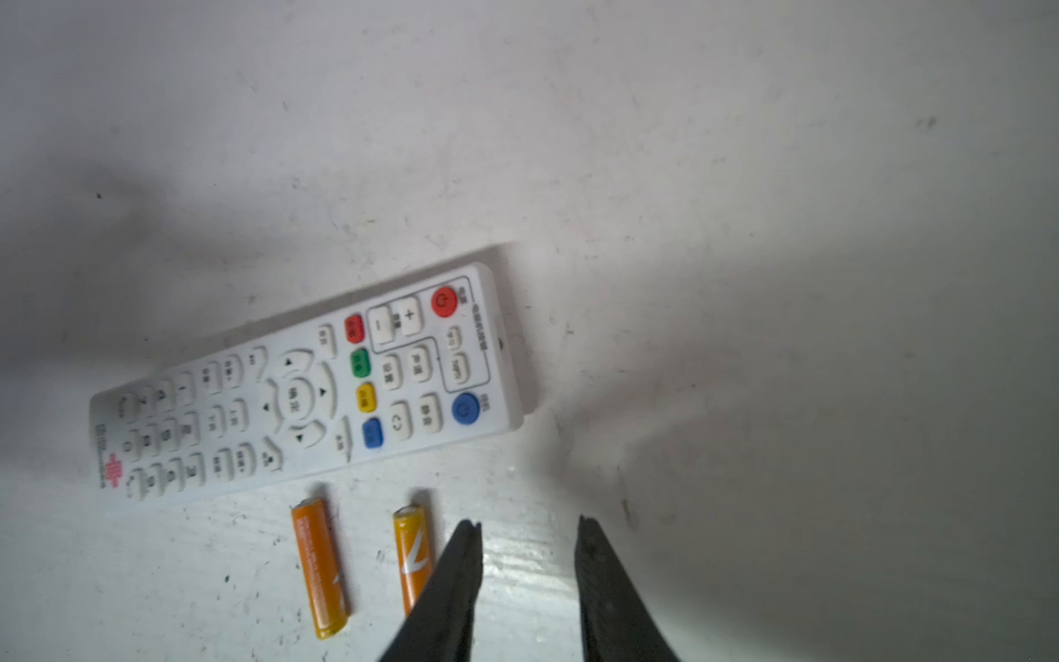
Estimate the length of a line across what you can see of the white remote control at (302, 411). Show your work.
Physical size ≈ 4.8 cm
Opposite edges: (284, 329), (316, 472)
Size in the image = √((316 − 284)² + (472 − 329)²) = 147 px
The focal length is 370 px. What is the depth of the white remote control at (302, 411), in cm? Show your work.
Depth = focal length × physical size / size in the image = 370 × 4.8 / 147 = 12.1 cm
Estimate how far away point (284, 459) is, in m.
0.130
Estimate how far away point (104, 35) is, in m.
0.200
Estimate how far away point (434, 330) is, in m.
0.116
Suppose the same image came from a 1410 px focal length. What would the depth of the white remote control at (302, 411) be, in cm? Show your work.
Depth = focal length × physical size / size in the image = 1410 × 4.8 / 147 = 46.0 cm
